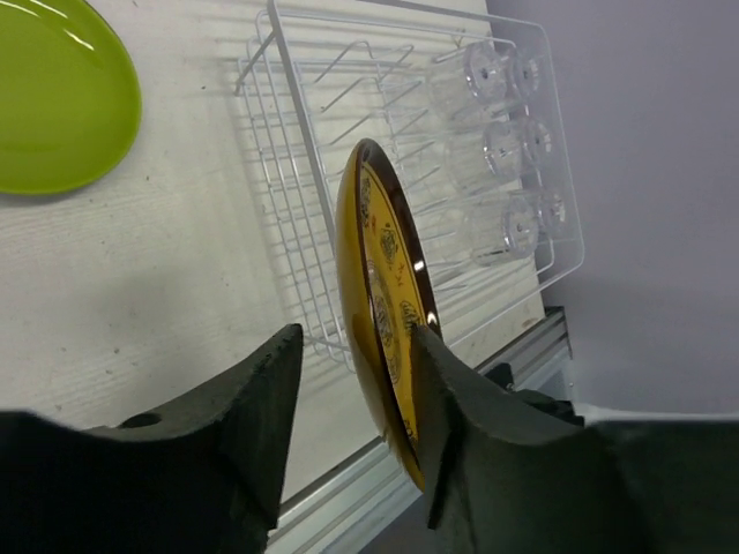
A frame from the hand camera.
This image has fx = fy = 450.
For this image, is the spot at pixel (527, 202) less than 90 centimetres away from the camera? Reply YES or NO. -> YES
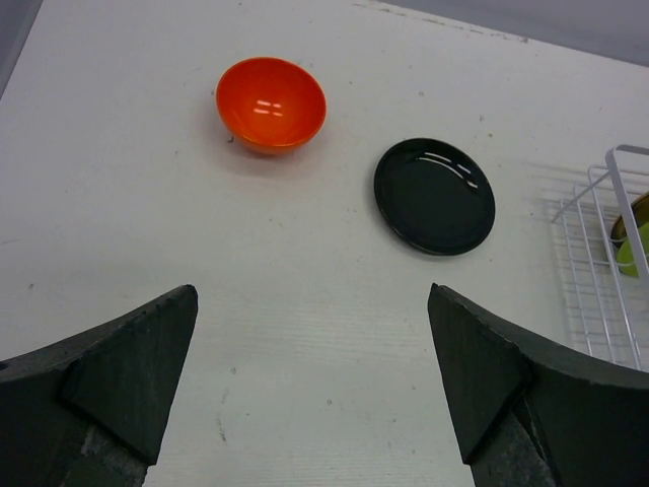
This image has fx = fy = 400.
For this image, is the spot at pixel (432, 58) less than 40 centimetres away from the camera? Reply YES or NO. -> NO
